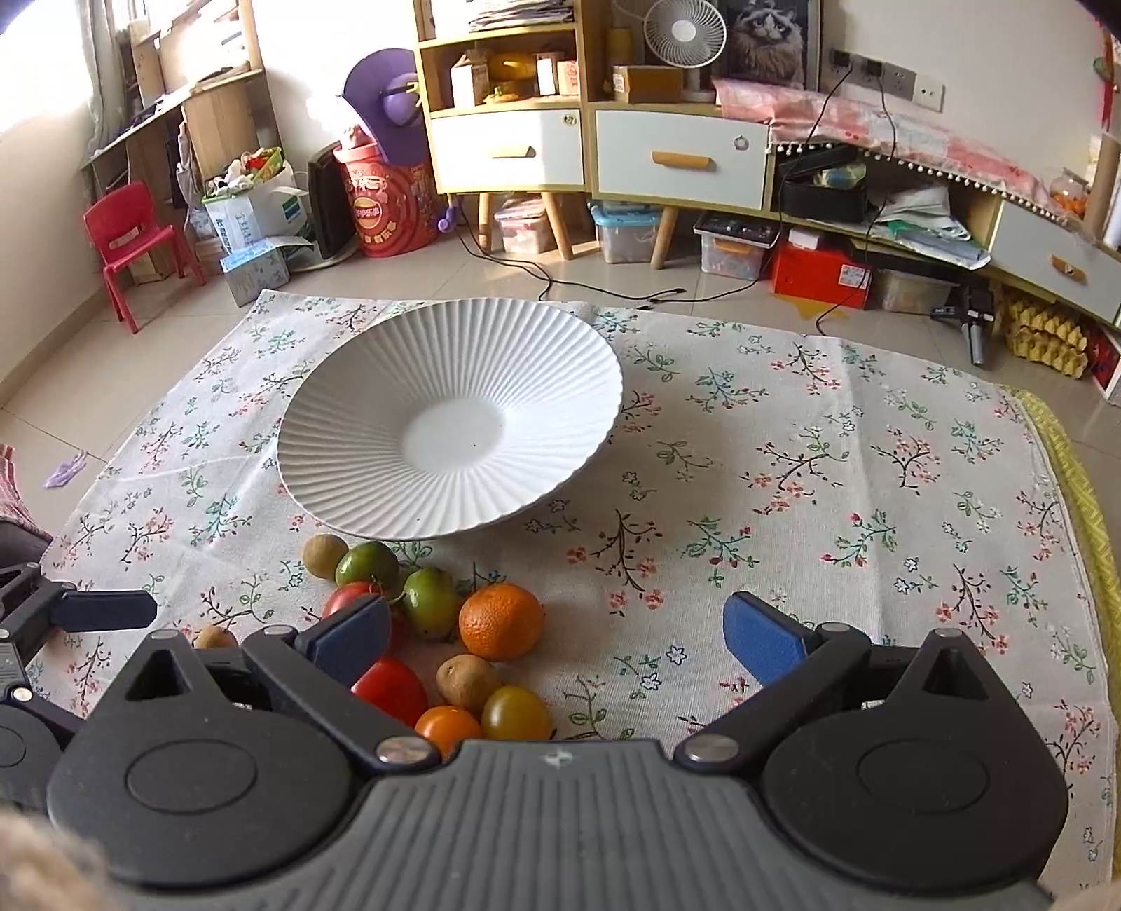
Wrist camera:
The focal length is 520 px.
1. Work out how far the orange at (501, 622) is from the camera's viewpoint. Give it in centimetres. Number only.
21.4
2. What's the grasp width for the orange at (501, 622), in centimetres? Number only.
3.7
